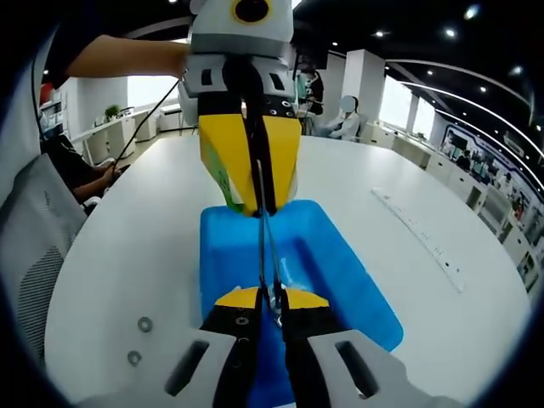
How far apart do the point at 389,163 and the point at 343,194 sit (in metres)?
0.445

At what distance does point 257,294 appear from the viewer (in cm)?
9.5

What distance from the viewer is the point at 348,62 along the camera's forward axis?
2985mm

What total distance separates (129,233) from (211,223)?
140 mm

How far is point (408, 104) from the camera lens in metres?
3.616

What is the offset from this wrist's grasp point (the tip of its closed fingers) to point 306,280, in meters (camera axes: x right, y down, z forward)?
(0.030, 0.011, 0.045)

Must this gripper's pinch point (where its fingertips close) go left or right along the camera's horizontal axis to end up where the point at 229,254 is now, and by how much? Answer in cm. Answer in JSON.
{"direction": "left", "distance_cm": 5.1}

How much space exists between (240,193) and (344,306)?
137 mm

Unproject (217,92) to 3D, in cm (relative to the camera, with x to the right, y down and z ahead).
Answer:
(-3.3, -6.8, 8.6)

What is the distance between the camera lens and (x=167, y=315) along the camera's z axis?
119mm

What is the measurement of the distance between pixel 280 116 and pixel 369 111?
461.4cm

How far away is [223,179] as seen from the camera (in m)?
0.088

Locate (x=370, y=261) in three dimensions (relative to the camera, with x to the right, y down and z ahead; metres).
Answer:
(0.123, 0.068, 0.197)

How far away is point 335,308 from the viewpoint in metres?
0.143

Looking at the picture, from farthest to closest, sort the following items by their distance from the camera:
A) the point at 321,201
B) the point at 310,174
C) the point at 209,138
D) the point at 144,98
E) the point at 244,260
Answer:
the point at 144,98
the point at 310,174
the point at 321,201
the point at 244,260
the point at 209,138

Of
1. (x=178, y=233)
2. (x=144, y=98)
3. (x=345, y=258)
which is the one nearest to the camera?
(x=345, y=258)

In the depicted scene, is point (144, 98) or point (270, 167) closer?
point (270, 167)

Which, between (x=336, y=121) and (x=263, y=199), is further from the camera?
(x=336, y=121)

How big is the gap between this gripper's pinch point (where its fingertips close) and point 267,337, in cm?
4.5

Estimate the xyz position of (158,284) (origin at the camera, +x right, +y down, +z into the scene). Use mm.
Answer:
(-116, 77, 143)

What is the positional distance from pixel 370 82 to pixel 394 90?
4.467 feet

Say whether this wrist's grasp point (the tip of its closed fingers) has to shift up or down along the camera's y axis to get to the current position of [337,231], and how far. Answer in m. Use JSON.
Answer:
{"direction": "up", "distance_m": 0.040}

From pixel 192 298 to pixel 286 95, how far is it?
18.3 centimetres

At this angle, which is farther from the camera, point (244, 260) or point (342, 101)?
point (342, 101)

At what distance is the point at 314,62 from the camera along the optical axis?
1289mm

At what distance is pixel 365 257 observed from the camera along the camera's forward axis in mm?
201

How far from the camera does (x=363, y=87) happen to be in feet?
9.866
